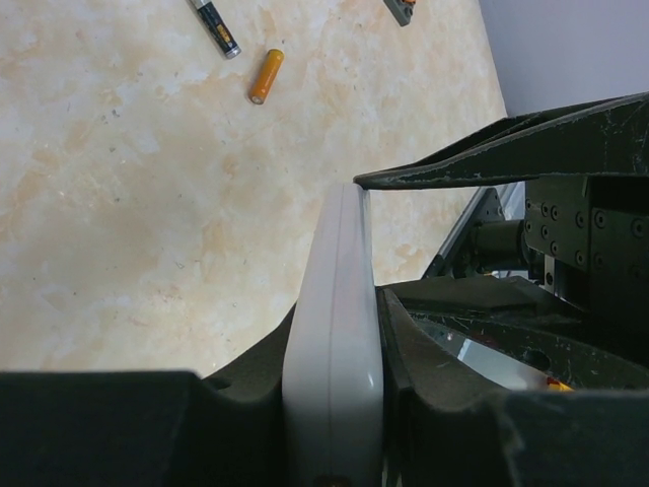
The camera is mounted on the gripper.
In this photo, of the spot at pixel (296, 249) and the spot at pixel (413, 68), the more distant one is the spot at pixel (413, 68).
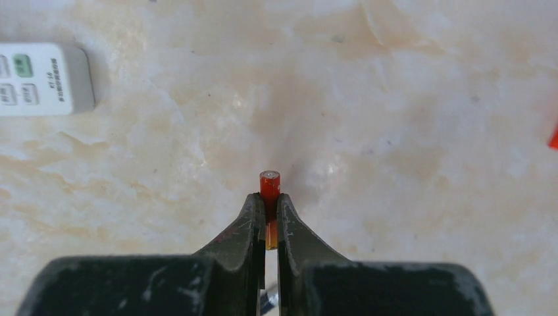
In this photo, of the spot at pixel (272, 28) and the spot at pixel (332, 284), the more distant one is the spot at pixel (272, 28).
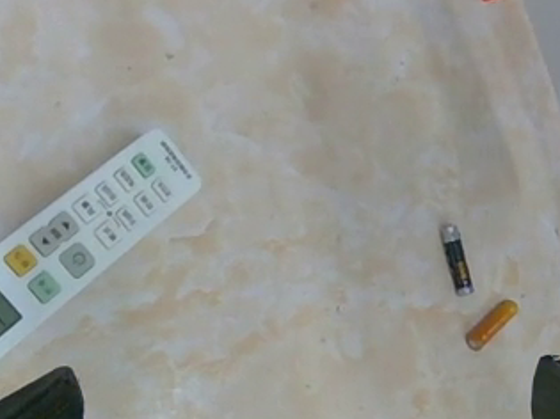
In this photo, of the spot at pixel (57, 185) and the spot at pixel (457, 256), the more distant one is the spot at pixel (457, 256).
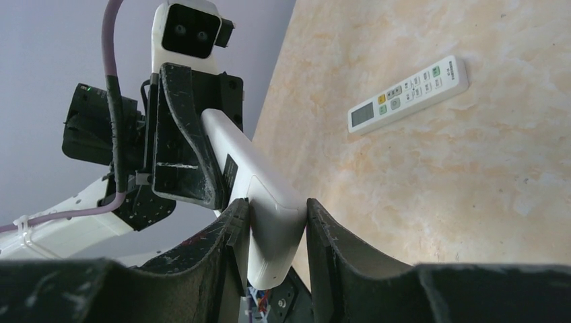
In this photo, of the spot at pixel (45, 165) and the spot at pixel (399, 158), the more distant one is the spot at pixel (45, 165).
